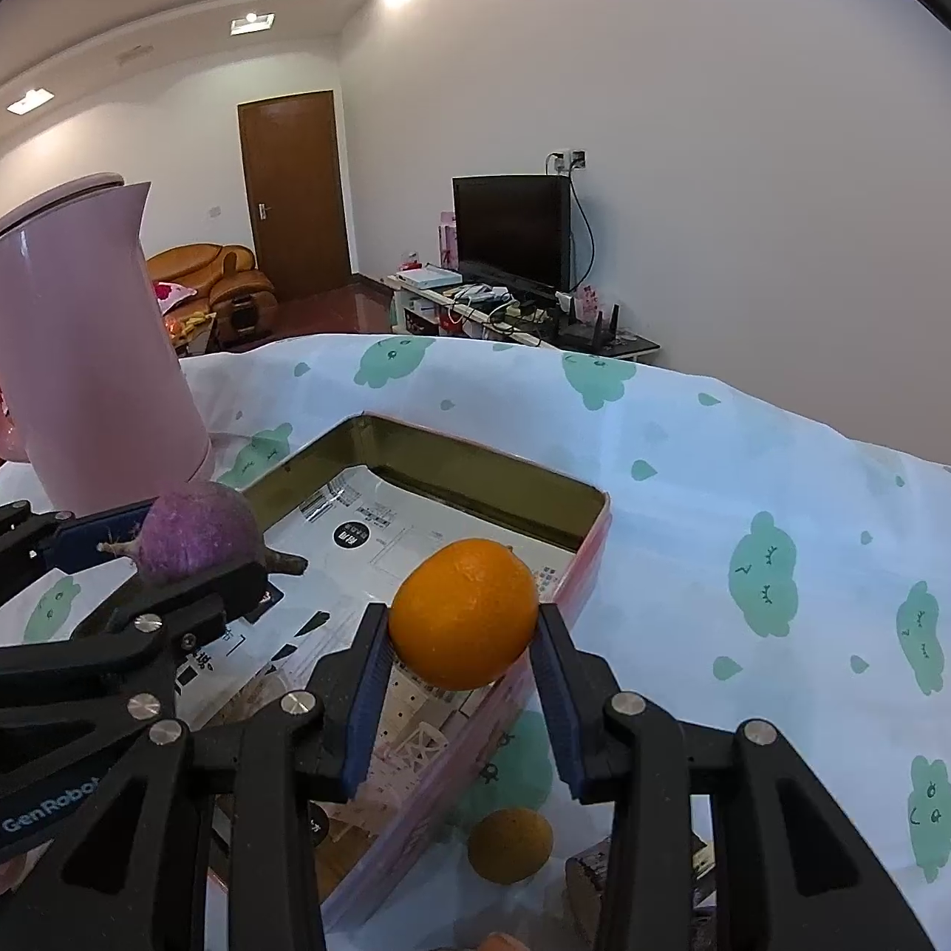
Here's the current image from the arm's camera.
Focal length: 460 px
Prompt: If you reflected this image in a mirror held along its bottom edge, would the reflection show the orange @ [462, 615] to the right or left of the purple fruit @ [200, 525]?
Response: Right

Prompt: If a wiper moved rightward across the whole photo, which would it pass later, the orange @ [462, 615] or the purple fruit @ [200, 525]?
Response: The orange

